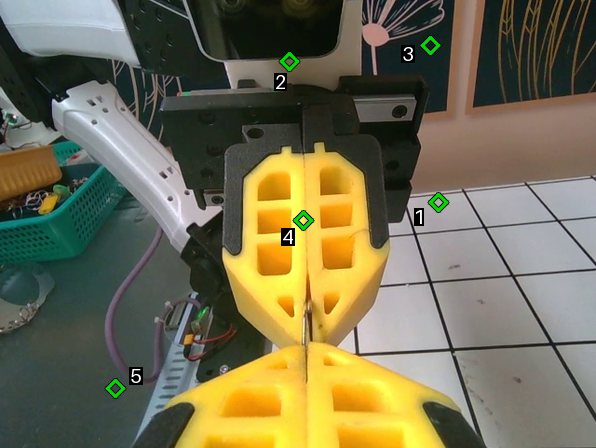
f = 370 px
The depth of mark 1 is 60.3 cm.
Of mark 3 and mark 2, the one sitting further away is mark 3.
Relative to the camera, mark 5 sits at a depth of 42.0 cm.
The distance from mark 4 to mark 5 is 41.7 cm.
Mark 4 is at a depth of 11.4 cm.
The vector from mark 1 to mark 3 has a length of 24.5 cm.
